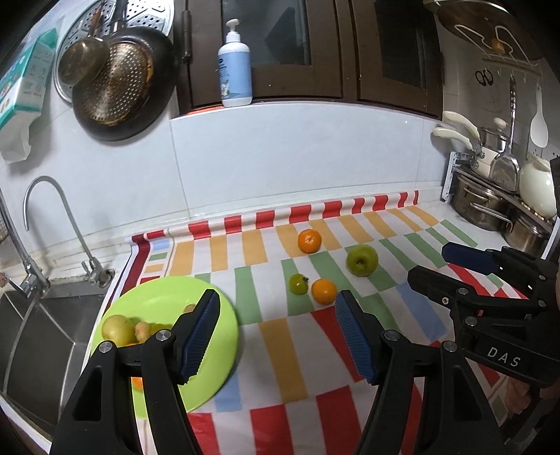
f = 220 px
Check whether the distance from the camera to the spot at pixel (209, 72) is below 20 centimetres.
Nope.

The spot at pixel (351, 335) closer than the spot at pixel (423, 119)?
Yep.

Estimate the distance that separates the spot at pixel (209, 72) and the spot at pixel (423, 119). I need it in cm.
About 53 centimetres.

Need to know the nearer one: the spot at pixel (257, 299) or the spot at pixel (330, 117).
That's the spot at pixel (257, 299).

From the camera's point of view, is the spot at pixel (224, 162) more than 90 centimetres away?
Nope.

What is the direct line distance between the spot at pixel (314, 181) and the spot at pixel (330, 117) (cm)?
About 14 centimetres.

